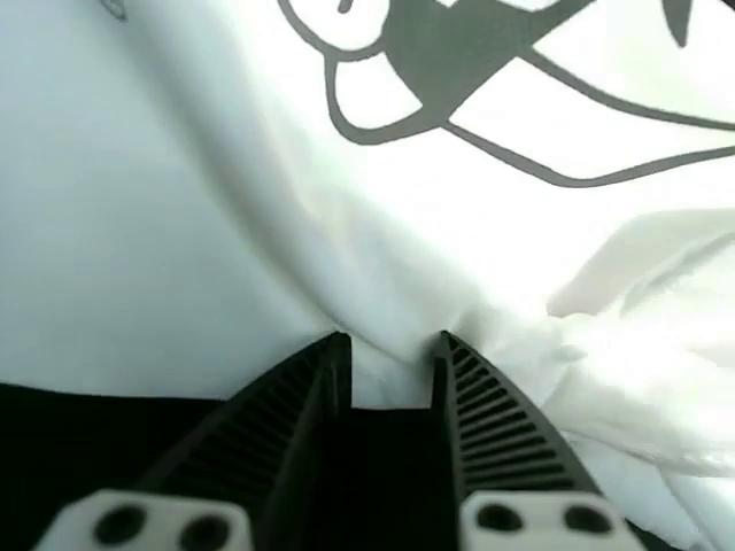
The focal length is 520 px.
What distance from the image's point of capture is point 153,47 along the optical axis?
0.115 metres

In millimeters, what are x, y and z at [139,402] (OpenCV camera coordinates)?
(-61, 37, 143)

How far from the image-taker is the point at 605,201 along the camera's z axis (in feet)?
0.419

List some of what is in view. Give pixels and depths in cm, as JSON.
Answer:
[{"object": "white shirt", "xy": [172, 208], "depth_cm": 12.9}]

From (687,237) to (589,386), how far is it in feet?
0.147

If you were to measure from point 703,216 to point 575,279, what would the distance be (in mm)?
33

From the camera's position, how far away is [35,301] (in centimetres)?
14.1

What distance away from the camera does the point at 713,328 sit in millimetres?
136

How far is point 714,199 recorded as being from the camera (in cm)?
12.6

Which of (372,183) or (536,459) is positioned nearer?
(536,459)

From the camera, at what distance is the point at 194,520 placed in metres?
0.075

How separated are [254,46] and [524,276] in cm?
8.5

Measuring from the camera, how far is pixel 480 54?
11.8cm

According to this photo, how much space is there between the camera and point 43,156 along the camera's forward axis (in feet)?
0.412

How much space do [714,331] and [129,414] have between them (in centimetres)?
15.7

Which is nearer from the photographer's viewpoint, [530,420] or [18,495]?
[530,420]

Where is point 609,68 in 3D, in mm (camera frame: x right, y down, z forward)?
(56, -45, 118)
